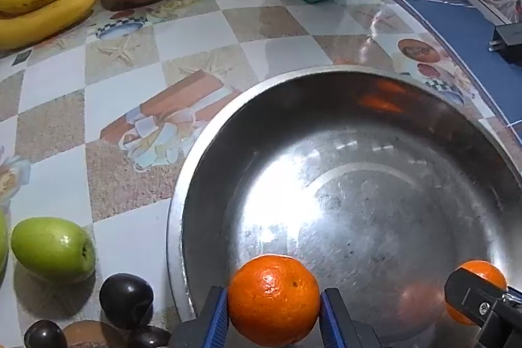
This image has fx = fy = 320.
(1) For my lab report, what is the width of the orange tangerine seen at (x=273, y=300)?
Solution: Around 34 mm across.
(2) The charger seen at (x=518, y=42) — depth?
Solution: Close to 274 mm.
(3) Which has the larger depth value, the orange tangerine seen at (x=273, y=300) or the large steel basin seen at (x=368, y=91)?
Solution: I'd go with the large steel basin.
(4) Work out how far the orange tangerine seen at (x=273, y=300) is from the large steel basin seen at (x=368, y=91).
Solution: Approximately 170 mm.
